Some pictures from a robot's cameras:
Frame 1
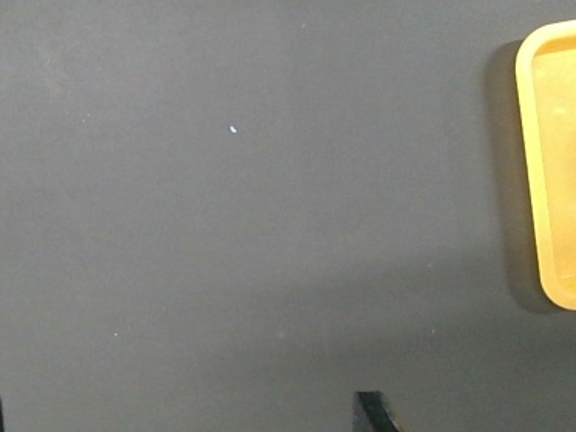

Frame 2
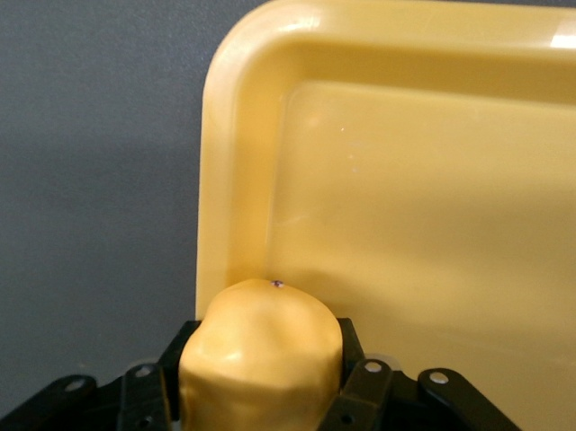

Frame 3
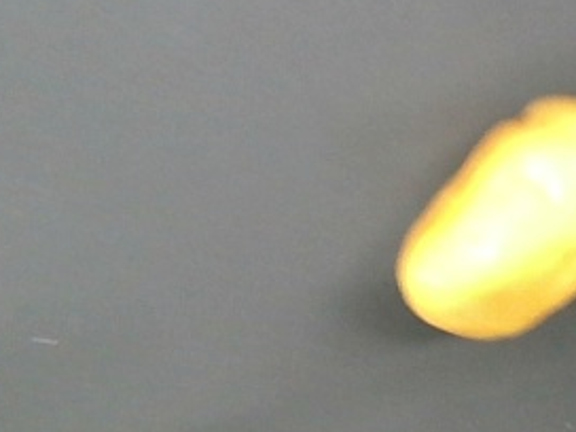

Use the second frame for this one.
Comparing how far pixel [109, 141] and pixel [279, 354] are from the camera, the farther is pixel [109, 141].
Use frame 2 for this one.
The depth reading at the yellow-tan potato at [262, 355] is 4.5in.
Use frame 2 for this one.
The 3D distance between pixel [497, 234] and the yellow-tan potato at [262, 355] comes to 4.3in.
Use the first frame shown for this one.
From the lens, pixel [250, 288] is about 22.6in away.
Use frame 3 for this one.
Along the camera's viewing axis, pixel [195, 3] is 11.7in out.
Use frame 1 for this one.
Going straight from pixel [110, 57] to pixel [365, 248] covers 11.8in.
